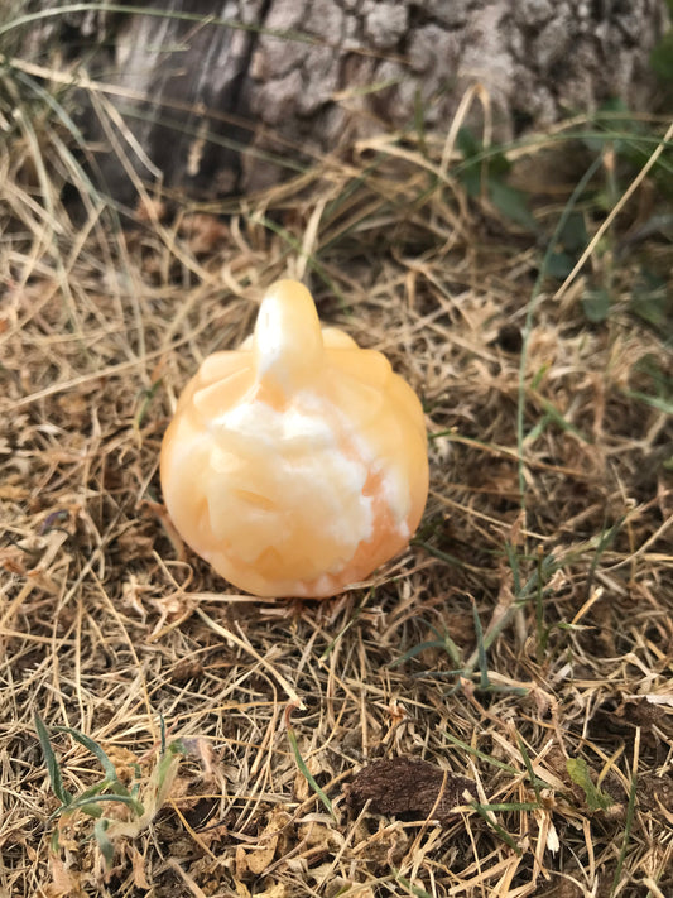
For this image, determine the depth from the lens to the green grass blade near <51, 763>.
about 19.5 centimeters
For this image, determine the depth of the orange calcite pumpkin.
about 21.5 centimeters
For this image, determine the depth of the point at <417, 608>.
about 23.5 centimeters
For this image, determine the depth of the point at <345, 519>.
about 21.8 centimeters
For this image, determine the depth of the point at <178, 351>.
about 28.6 centimeters
